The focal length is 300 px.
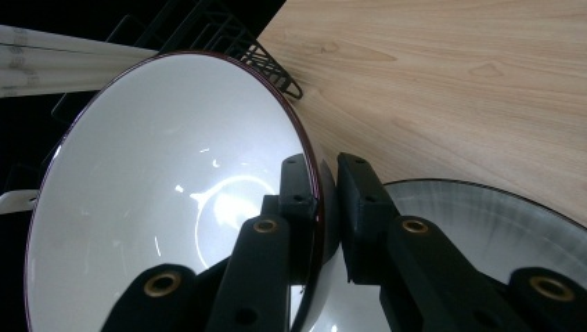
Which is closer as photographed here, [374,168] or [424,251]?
[424,251]

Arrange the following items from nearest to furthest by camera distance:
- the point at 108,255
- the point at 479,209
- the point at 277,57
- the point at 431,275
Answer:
the point at 431,275 < the point at 479,209 < the point at 108,255 < the point at 277,57

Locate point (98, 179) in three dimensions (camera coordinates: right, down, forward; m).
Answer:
(-0.122, 0.009, 0.189)

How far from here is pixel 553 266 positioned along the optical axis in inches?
4.91

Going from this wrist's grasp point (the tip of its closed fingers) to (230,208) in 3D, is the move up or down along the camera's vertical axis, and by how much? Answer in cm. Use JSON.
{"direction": "down", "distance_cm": 2.1}

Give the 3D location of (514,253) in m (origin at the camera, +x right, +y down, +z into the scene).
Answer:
(0.102, 0.041, 0.137)

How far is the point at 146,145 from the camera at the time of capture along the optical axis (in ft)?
0.632

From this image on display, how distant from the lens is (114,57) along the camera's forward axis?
19.2cm

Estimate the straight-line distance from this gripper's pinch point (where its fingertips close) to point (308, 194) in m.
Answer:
0.029

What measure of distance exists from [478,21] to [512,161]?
124mm

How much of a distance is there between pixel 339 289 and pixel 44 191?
0.603 ft

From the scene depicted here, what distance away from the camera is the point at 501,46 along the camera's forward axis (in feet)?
0.689

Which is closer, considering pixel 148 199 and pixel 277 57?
pixel 148 199

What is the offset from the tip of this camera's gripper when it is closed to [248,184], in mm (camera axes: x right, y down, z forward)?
(-37, 6, 78)

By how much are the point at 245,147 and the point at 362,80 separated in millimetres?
143

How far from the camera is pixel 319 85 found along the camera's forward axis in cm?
30.4

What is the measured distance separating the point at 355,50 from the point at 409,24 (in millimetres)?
53

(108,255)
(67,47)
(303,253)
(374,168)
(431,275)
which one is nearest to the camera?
(431,275)

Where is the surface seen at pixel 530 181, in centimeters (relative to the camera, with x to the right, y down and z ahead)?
(13.1, 0.9, 16.4)

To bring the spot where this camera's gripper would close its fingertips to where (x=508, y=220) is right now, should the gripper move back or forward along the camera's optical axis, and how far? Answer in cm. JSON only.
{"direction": "forward", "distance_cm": 2.3}

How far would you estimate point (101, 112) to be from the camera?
6.93 inches

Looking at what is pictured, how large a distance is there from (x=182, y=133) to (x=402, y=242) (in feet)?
0.532

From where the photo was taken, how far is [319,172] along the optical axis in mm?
92

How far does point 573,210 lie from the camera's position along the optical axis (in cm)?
14.8

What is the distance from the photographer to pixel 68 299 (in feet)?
0.550

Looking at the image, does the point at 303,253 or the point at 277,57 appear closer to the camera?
the point at 303,253

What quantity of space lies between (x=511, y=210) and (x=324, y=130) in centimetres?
16.2
